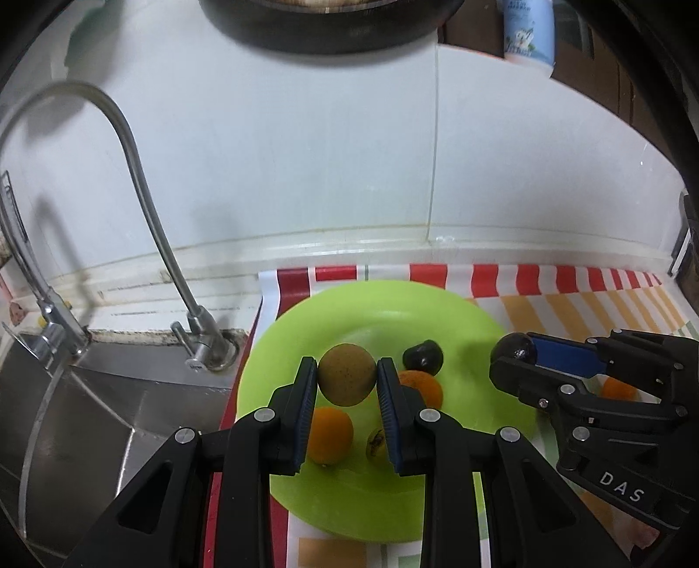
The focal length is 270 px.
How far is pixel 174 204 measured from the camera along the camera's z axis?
229 millimetres

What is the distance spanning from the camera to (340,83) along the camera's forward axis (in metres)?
0.17

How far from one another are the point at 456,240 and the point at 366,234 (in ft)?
0.33

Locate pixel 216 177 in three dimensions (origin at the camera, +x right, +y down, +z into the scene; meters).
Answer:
(-0.124, -0.114, 0.217)

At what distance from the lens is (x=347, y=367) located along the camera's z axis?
11.0 cm

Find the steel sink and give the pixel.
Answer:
(109, 414)

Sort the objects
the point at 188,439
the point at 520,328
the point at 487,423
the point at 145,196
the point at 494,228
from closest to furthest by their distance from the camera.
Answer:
1. the point at 188,439
2. the point at 145,196
3. the point at 487,423
4. the point at 520,328
5. the point at 494,228

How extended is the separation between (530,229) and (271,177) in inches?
11.51

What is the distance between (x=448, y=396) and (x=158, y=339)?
0.30 meters

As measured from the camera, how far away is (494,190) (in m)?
0.23

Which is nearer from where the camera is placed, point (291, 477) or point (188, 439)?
point (188, 439)

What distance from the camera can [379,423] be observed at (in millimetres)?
168

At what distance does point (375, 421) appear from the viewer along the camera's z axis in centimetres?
17.0

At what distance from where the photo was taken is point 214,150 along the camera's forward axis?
199 mm

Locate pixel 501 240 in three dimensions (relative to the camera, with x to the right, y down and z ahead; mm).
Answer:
(178, -65, 267)

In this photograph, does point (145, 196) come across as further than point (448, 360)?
No

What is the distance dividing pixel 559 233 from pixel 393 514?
355 mm

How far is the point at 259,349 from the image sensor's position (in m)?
0.20
